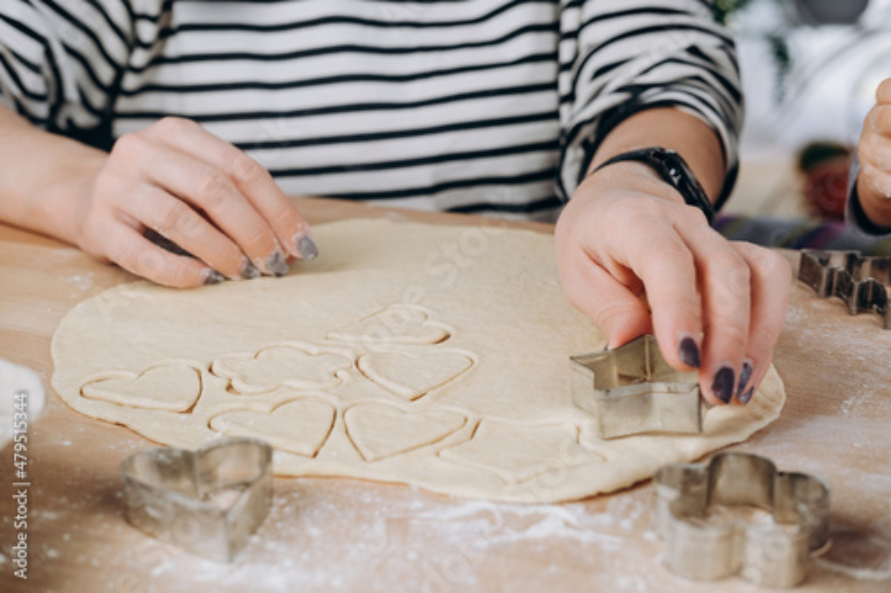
Can you tell me which is farther away, the dough scrap near (432,355) or the metal cookie cutter near (740,536)? the dough scrap
Which has the larger depth value, the spot at (346,43) or the spot at (683,314)? the spot at (346,43)
I want to know how far the spot at (669,81) is from the camera. Measure in inches. 32.3 inches
Estimate how far from the lens the spot at (499,161) is. Measure in inches. 36.4 inches
Based on this photo, what's the distance between the spot at (683,314) and the dough scrap near (432,355) in inches? 5.4 inches
